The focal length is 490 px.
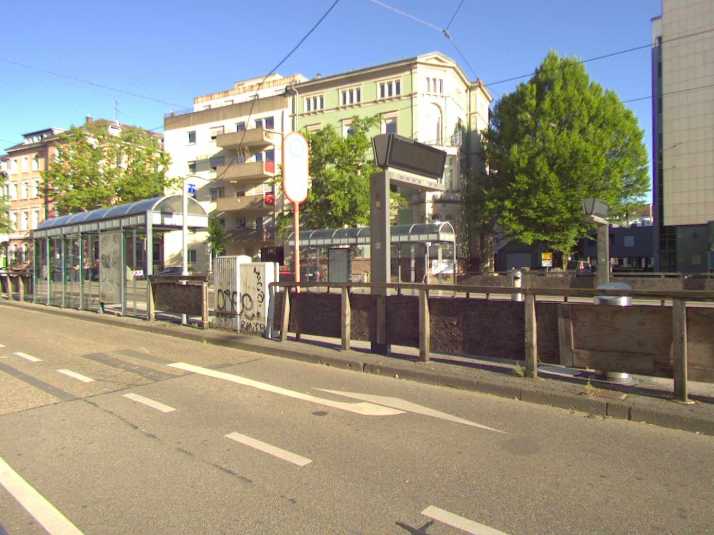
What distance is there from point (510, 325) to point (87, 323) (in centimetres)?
1082

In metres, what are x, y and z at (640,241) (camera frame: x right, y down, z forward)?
(37.06, -3.37, 64.17)

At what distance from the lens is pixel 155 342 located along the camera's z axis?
30.2 ft

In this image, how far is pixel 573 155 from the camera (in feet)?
92.3

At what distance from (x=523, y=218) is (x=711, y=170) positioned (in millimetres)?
12323

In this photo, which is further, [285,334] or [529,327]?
[285,334]

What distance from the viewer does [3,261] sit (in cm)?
6111

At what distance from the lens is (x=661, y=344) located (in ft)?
15.9

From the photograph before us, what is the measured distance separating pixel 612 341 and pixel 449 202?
30.4 meters

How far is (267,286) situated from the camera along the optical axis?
8.71 meters

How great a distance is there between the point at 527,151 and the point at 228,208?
24616 mm

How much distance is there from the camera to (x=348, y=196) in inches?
1185

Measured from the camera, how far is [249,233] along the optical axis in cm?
4061

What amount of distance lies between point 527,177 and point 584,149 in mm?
3309

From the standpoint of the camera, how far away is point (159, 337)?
32.0 ft

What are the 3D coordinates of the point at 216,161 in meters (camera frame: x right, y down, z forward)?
(-13.00, -9.58, 44.31)

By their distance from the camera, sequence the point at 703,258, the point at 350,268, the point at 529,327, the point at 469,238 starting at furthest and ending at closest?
1. the point at 469,238
2. the point at 703,258
3. the point at 350,268
4. the point at 529,327

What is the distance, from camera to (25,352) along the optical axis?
323 inches

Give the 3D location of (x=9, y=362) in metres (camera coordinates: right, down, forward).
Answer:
(-5.37, 1.42, 7.41)

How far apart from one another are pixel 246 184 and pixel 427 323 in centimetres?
3840

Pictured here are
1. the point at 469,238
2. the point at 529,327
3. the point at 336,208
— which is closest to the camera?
the point at 529,327

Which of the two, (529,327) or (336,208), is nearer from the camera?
(529,327)
